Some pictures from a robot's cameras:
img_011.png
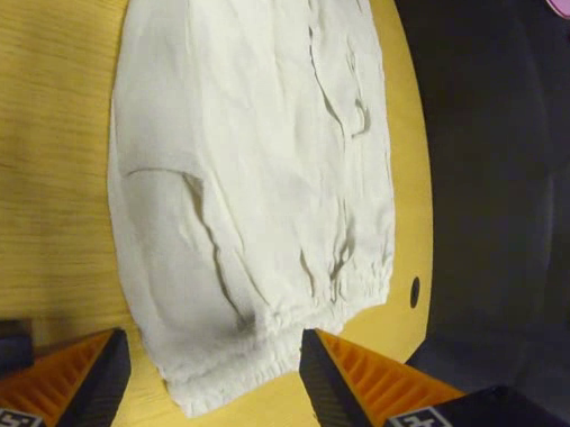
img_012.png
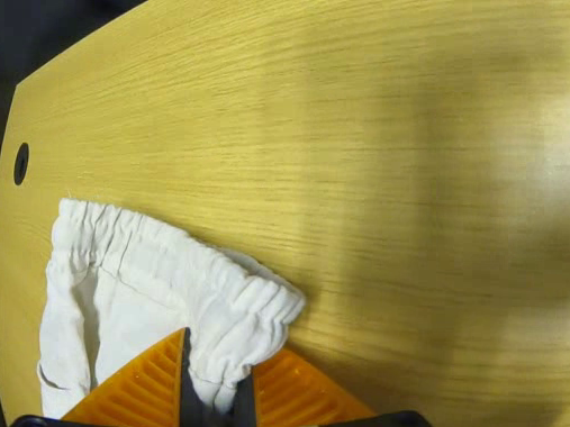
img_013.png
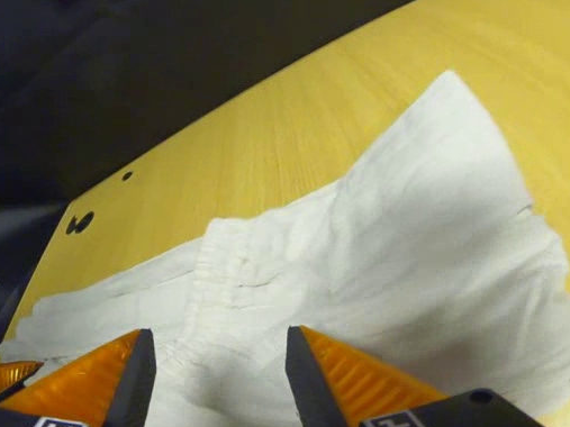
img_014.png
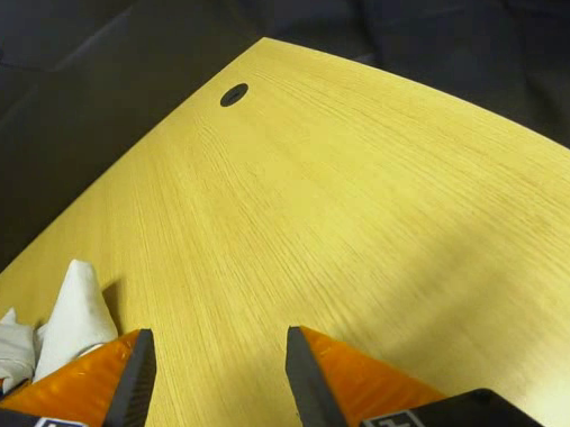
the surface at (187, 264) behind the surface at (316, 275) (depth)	8.3 centimetres
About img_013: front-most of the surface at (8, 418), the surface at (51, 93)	the surface at (8, 418)
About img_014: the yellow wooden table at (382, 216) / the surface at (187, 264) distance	20.5 centimetres
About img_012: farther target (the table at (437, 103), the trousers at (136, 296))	the trousers
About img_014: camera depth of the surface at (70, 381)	9.2 centimetres
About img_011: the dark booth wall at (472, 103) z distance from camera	59.2 centimetres
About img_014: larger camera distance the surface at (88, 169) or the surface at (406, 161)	the surface at (88, 169)
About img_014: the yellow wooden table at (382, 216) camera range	28.1 centimetres
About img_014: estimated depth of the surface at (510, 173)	23.8 centimetres
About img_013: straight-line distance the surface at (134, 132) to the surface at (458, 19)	58.3 centimetres
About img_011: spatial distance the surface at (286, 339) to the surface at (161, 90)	18.9 centimetres
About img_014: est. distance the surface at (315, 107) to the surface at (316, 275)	24.1 centimetres
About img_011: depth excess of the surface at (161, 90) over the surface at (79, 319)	2.4 centimetres
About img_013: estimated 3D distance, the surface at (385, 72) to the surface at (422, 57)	5.5 centimetres
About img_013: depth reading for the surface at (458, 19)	39.6 centimetres
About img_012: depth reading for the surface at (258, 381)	10.6 centimetres
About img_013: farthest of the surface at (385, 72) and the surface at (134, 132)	the surface at (134, 132)
